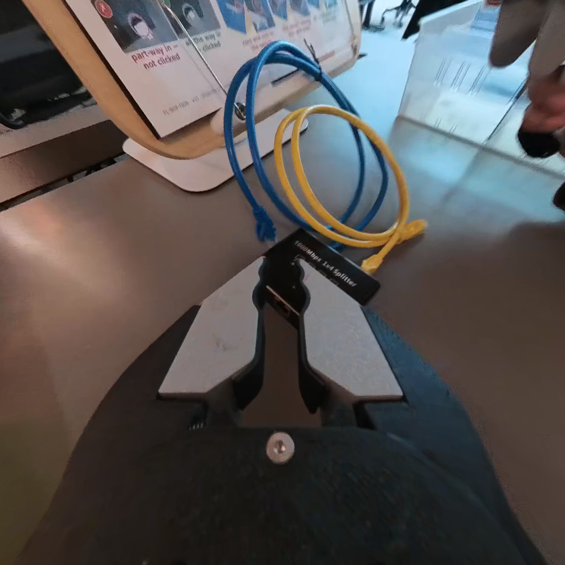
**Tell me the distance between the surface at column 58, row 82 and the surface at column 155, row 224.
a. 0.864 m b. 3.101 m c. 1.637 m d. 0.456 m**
c.

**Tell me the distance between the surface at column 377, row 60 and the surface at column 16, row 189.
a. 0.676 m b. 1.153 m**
a.

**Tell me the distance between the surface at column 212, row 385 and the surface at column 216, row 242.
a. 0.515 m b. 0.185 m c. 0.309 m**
b.

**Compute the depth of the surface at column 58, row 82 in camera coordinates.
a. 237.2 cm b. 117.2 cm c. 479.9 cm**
b.

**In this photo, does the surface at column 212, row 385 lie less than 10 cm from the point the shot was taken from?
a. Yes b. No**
a.

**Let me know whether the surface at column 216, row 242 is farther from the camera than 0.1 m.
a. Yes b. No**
a.

